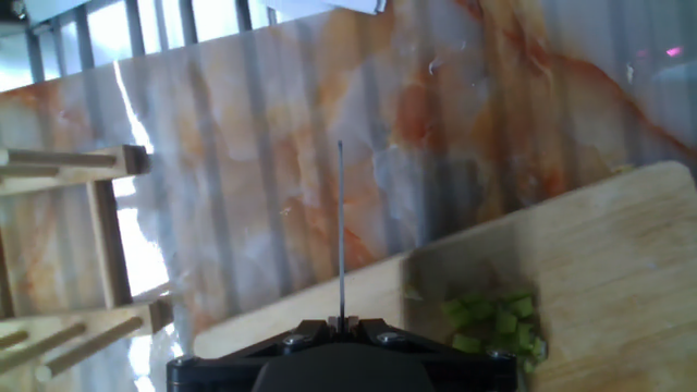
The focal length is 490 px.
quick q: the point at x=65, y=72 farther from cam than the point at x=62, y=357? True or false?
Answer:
true
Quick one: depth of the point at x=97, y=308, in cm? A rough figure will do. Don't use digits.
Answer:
thirty-five centimetres
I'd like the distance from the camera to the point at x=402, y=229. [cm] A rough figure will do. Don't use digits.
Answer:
thirty-three centimetres
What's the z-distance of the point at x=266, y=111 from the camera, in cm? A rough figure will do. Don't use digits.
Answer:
thirty-four centimetres
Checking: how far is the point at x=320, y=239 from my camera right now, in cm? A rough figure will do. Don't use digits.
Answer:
thirty-four centimetres
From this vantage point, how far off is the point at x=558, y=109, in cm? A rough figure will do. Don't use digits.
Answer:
thirty-two centimetres
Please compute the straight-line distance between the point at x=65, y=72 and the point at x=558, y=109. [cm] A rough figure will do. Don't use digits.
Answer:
thirty-four centimetres
